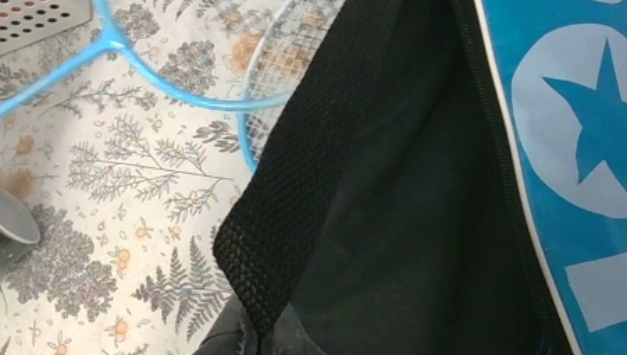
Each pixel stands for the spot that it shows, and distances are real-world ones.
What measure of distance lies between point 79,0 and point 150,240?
0.24 metres

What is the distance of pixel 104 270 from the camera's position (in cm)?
49.4

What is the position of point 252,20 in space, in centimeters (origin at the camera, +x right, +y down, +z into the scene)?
(-5.4, -13.4, 52.5)

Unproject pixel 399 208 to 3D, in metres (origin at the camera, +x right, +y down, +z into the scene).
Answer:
(0.057, 0.021, 0.410)

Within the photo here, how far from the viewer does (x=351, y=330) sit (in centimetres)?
39.9

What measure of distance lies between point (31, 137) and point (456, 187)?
396mm

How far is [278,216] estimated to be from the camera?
116 millimetres

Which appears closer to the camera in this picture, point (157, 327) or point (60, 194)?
point (157, 327)

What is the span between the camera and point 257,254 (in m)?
0.11

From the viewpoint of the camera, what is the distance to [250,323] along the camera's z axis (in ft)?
0.36

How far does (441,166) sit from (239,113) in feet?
0.58

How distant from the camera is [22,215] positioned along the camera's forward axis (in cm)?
51.8

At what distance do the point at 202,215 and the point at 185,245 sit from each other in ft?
0.09

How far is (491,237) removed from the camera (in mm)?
406

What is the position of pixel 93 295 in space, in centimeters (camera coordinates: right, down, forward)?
(-18.6, 10.0, 48.9)

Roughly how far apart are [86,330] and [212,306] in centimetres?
11.7

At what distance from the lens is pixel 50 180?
1.762 ft

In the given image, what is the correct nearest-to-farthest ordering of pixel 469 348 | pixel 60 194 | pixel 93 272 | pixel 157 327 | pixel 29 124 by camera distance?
pixel 469 348, pixel 157 327, pixel 93 272, pixel 60 194, pixel 29 124

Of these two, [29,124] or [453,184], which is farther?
[29,124]

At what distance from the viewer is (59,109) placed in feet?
1.83

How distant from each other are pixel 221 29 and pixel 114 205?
17.9 centimetres

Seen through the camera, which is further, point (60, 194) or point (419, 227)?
point (60, 194)

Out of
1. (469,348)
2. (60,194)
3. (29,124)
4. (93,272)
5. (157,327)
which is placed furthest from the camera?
(29,124)
